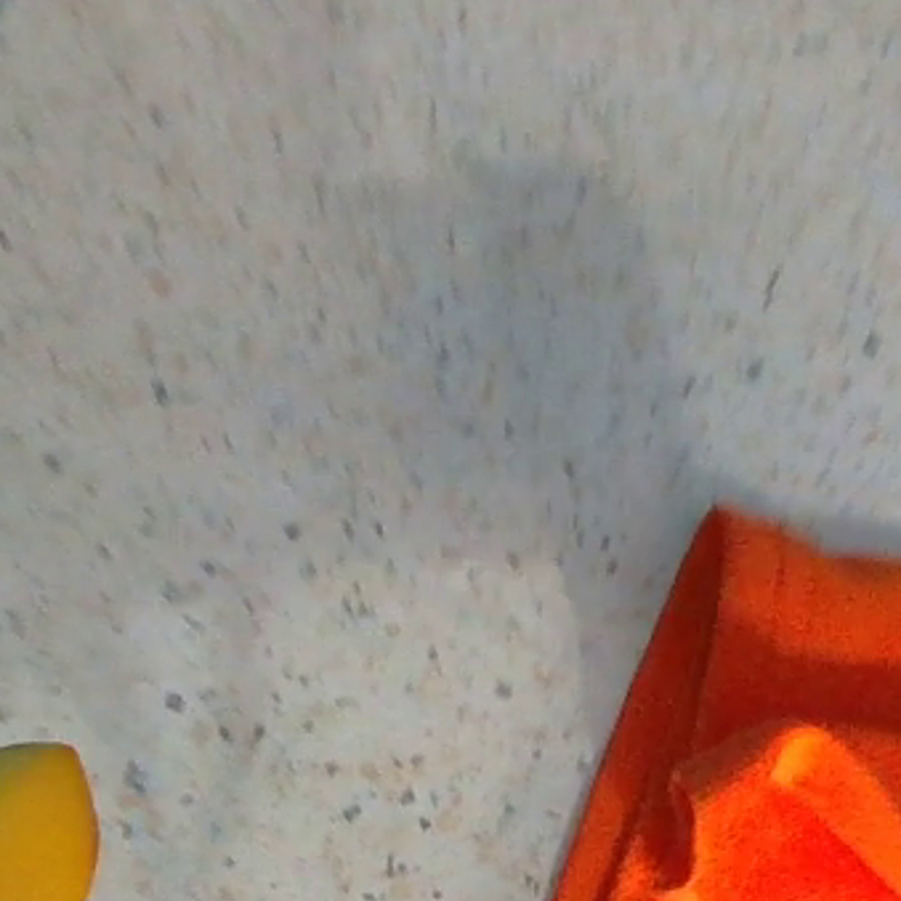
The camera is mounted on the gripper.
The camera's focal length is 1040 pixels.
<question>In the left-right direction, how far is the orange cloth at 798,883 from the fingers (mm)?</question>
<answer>Roughly 40 millimetres to the right.</answer>
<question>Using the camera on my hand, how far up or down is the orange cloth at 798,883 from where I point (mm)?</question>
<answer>75 millimetres down in the wrist view.</answer>
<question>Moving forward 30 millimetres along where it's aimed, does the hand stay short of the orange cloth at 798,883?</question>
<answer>yes</answer>
